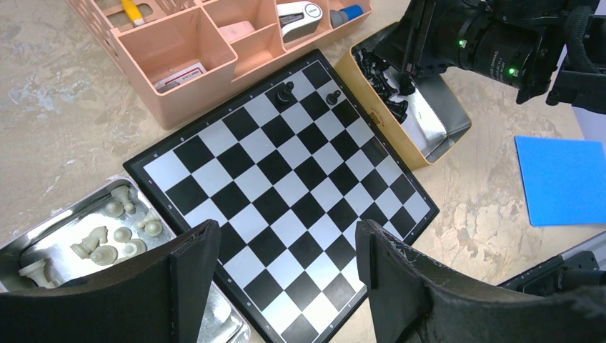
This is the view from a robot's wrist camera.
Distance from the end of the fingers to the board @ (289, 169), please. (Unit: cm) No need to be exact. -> 22
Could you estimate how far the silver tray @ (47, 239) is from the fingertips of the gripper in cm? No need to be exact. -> 26
